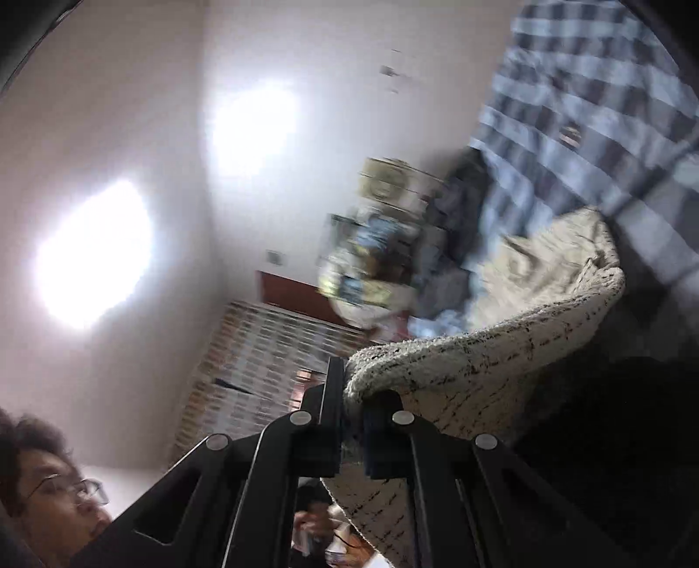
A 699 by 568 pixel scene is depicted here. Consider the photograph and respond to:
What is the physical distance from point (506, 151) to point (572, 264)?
45.1 centimetres

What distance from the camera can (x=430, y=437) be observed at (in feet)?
0.222

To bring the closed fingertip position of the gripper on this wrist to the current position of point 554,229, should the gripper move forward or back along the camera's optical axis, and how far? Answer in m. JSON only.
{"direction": "forward", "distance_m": 0.248}

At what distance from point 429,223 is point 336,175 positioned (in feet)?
6.047

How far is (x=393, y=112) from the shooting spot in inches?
72.27

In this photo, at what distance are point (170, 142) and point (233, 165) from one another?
30.49 inches

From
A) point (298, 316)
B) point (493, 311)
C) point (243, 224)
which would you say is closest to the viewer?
point (493, 311)

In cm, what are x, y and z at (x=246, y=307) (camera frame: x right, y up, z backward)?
(-171.0, -17.0, -424.3)

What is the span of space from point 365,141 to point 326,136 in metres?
0.352

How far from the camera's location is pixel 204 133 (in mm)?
2169

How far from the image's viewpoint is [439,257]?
0.868 m

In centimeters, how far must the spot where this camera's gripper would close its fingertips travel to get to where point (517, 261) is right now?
50.9

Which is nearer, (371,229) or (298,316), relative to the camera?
(371,229)

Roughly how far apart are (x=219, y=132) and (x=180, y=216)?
103.2 cm

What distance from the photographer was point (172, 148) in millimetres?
1947

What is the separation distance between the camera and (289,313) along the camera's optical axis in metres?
4.319

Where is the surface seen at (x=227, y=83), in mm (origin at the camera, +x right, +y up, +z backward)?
(-1149, 2014, -1736)

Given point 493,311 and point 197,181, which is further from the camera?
point 197,181

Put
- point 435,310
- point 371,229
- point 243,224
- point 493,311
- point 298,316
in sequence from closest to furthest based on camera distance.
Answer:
point 493,311
point 435,310
point 371,229
point 243,224
point 298,316

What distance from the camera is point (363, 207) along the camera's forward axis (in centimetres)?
262.7

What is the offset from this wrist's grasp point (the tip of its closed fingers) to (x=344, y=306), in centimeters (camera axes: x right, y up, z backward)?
(-5.0, -3.9, -205.4)

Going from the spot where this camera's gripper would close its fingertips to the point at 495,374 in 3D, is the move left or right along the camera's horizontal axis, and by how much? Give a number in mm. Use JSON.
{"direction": "right", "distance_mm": 63}

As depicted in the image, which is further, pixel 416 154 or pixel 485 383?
pixel 416 154

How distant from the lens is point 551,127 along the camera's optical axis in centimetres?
37.7

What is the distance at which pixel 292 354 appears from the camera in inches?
158.51

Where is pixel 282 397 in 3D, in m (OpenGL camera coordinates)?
(-0.988, -1.468, -3.704)

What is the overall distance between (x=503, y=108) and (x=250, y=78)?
2251 mm
